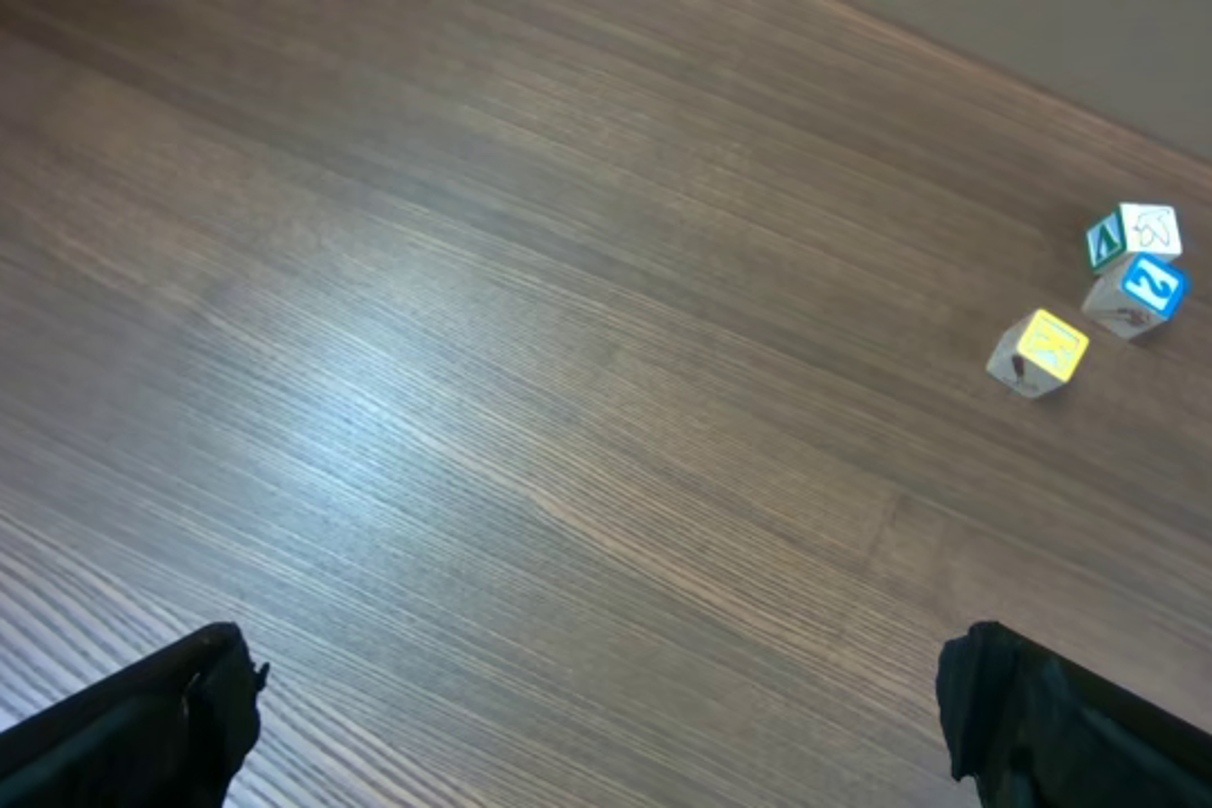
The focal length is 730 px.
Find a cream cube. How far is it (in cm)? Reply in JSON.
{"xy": [1040, 351], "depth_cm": 37.1}
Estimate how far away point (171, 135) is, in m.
0.42
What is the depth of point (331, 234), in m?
0.41
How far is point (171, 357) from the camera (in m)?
0.38
